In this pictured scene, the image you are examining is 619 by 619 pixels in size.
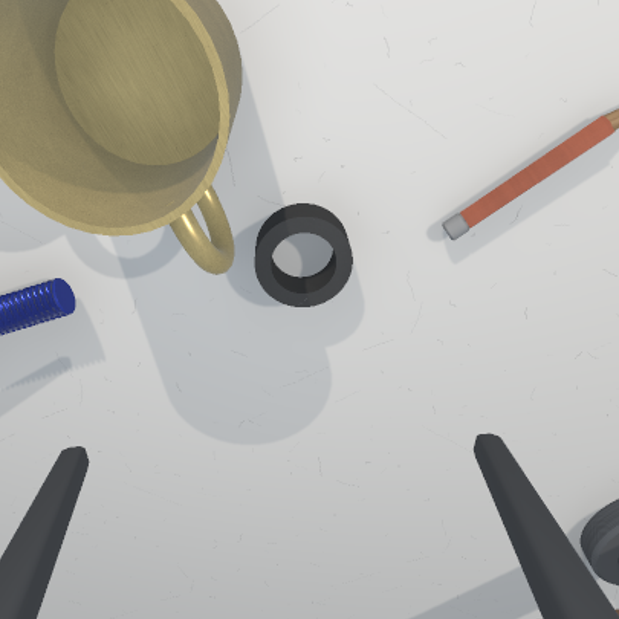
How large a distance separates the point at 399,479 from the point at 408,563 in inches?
3.71

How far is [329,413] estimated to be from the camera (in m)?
0.343

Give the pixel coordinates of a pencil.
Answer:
[540,168]

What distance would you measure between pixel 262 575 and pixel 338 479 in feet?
0.396

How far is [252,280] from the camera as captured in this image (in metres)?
0.296

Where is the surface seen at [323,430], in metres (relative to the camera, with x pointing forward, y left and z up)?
(0.350, -0.008, -0.078)

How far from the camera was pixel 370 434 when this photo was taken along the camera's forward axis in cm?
35.4

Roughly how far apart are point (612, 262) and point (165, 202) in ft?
0.763

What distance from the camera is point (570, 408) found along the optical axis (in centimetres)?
35.1

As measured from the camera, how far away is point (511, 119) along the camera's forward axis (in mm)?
265

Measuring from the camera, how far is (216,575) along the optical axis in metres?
0.418

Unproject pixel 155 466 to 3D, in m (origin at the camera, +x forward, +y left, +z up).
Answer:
(0.358, 0.104, -0.106)

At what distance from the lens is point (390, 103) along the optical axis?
0.846 ft

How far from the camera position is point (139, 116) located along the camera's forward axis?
24.9cm

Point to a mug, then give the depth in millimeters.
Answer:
(104,92), 244 millimeters
